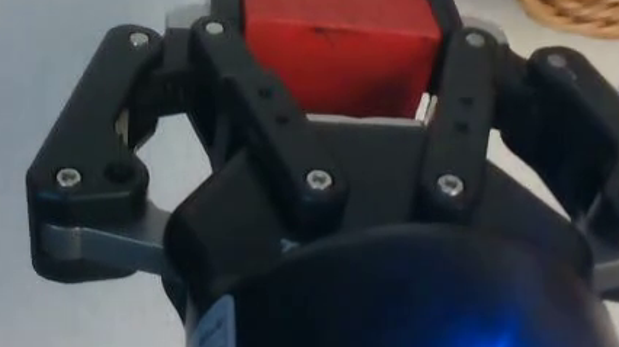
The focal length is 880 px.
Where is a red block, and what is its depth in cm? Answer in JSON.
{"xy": [359, 50], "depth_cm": 18.8}
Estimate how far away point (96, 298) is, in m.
0.53
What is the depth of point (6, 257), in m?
0.51
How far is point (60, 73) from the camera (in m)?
0.44
